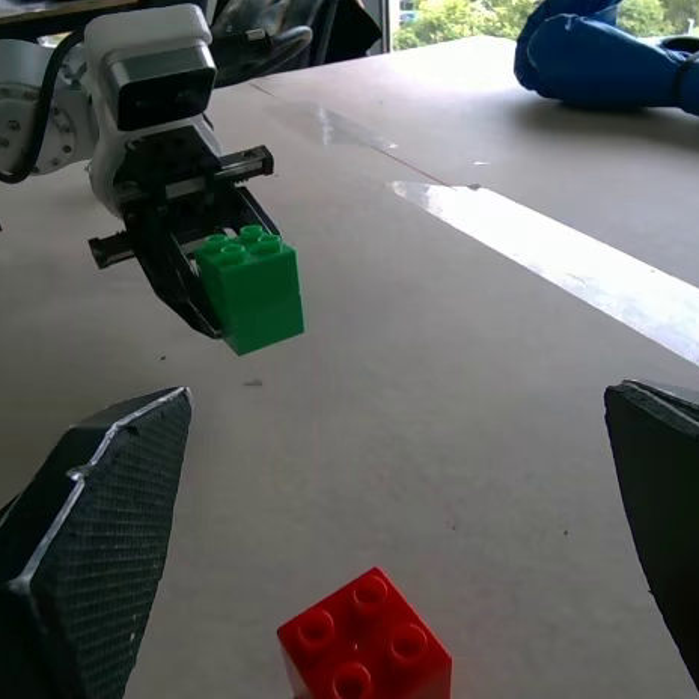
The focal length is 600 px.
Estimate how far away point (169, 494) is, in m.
0.09
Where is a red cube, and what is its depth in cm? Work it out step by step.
Position in the image: (366, 645)
Endpoints: (277, 633), (431, 633)
Apparent span = 431 − 277 = 154 px
Physical span ≈ 3.7 cm
Distance = focal length × physical span / apparent span = 600 × 3.7 / 154 = 14.4 cm
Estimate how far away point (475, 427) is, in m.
0.24
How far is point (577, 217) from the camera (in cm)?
38.4
